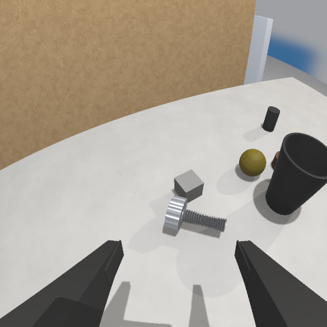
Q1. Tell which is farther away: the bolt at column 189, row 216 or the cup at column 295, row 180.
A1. the bolt

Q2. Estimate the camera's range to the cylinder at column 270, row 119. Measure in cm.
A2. 31.1cm

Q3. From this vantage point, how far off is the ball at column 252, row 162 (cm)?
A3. 23.6cm

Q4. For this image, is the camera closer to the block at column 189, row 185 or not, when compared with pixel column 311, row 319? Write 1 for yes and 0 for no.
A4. 0

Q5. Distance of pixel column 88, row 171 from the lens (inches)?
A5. 11.3in

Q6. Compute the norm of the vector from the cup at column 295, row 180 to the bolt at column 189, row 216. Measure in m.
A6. 0.119m

